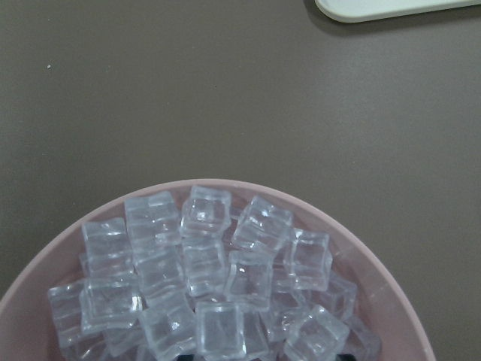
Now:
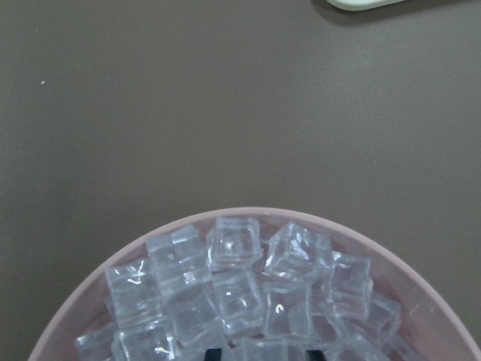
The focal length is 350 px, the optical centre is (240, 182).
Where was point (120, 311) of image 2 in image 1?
[92, 261]
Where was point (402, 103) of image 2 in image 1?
[385, 110]
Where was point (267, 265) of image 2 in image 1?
[235, 234]
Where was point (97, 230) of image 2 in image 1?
[84, 206]
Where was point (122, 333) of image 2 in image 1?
[92, 284]
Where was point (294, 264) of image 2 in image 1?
[260, 236]
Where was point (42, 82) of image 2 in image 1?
[48, 66]
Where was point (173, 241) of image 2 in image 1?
[150, 204]
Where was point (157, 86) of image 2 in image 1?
[156, 77]
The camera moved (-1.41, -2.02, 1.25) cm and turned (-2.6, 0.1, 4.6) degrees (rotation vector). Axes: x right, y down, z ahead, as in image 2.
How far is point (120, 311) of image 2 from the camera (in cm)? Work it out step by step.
In image 1: (92, 261)
Lens distortion: small
Corrected for the turn = (92, 261) rotated by (2.6, -0.1, -4.6) degrees = (99, 256)
Parallax in y = 256 - 311 = -55 px
Pixels from centre = 256 - 182 = 74 px
Depth = (focal length * move down - pixels from centre * move ahead) / parallax = (350 * (-2.02) - 74 * 1.25) / (-55) = (-707 - 92.5) / (-55) = -799.5 / (-55) = 14.5 cm
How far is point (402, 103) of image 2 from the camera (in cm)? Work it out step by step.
In image 1: (385, 110)
Lens distortion: small
Corrected for the turn = (385, 110) rotated by (2.6, -0.1, -4.6) degrees = (379, 82)
Parallax in x = 379 - 402 = -23 px
Pixels from centre = 379 - 240 = 139 px
Depth = (focal length * move right - pixels from centre * move ahead) / parallax = (350 * (-1.41) - 139 * 1.25) / (-23) = (-493.5 - 173.75) / (-23) = -667.25 / (-23) = 29.0 cm
